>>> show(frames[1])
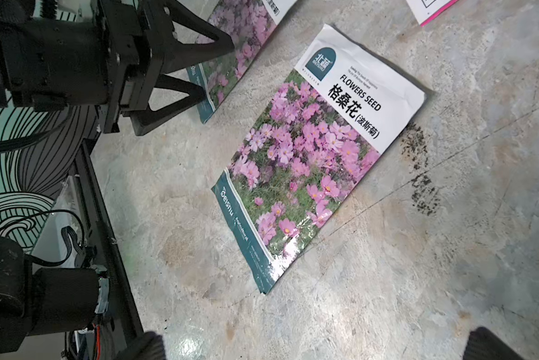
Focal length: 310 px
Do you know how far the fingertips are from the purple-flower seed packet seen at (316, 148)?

The purple-flower seed packet seen at (316, 148) lies roughly 14.5 cm from the fingertips.

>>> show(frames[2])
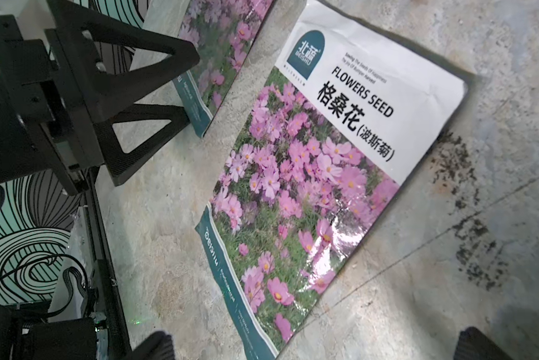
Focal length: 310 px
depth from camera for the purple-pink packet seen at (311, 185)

The distance from the camera to the purple-pink packet seen at (311, 185) is 15.7 cm.

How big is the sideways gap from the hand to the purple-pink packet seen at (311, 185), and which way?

For the fingers to line up with the purple-pink packet seen at (311, 185), the hand should shift 0.2 cm to the right.

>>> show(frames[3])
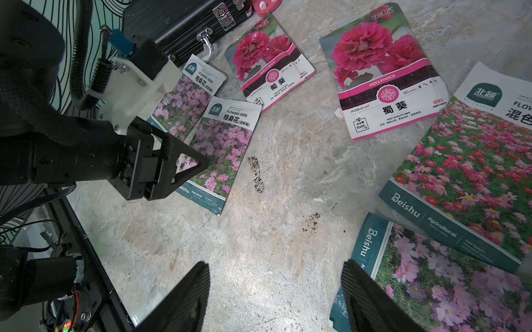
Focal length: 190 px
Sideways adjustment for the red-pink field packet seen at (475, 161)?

For the fingers to line up with the red-pink field packet seen at (475, 161), the hand should shift 20.2 cm to the right.

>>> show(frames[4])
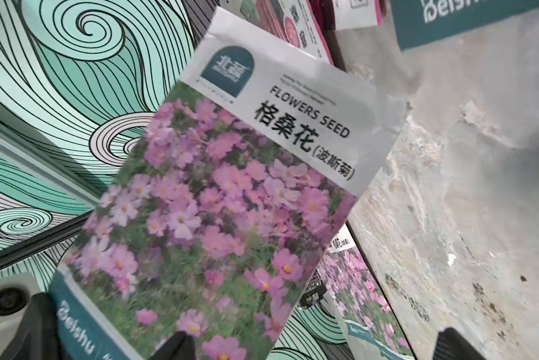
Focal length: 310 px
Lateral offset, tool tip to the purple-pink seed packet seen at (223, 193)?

Measured sideways from the fingers, the position of the purple-pink seed packet seen at (223, 193) is 3.8 cm to the left.

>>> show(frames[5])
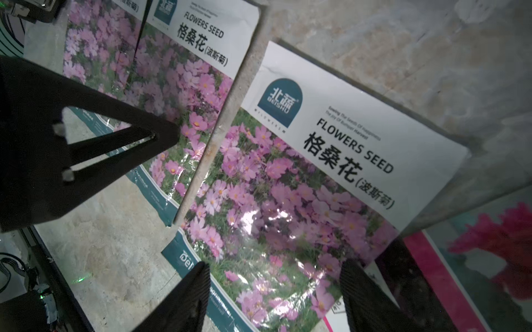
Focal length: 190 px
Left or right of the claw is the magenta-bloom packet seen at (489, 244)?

Relative to the end effector, the magenta-bloom packet seen at (489, 244) falls on the right.

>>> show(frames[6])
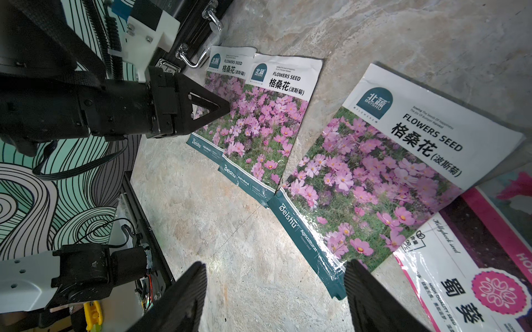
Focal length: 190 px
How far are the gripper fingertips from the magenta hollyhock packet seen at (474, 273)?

Measured from the fingertips, the magenta hollyhock packet seen at (474, 273) is 13.7 cm away.

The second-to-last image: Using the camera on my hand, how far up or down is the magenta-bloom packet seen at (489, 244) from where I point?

To bring the jaws onto the magenta-bloom packet seen at (489, 244) vertically in the wrist view, the gripper should travel 2.5 cm up.

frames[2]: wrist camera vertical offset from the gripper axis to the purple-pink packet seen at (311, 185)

The TCP, moving up or down in the tool frame to center on the purple-pink packet seen at (311, 185), needs to go 1.2 cm up.

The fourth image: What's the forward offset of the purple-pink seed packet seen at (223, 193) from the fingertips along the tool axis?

Along the tool axis, the purple-pink seed packet seen at (223, 193) sits beyond the tool tip by 5.7 cm.

